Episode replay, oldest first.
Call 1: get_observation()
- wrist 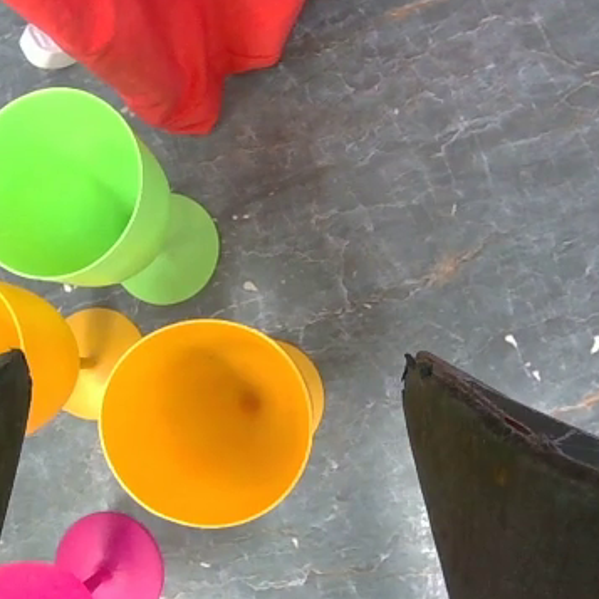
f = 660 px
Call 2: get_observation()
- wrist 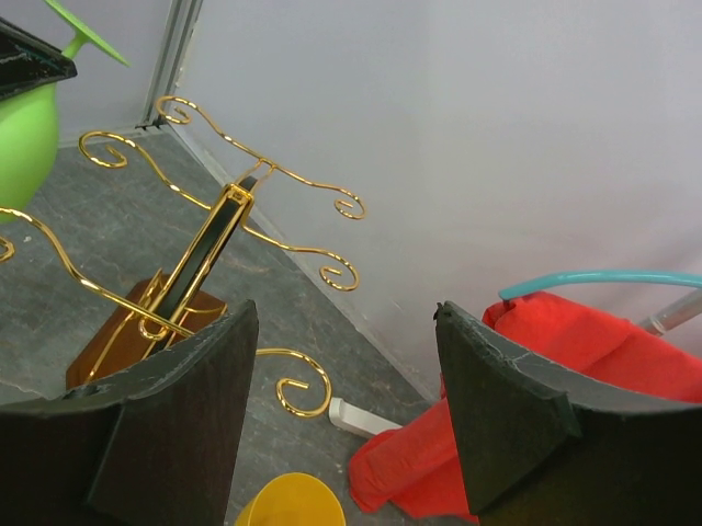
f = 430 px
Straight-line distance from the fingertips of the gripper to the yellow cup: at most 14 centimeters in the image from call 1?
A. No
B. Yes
A. No

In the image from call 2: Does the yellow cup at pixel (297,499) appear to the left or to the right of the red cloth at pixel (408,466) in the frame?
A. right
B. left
B. left

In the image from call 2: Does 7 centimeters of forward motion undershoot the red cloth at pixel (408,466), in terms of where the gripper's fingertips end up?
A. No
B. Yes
A. No

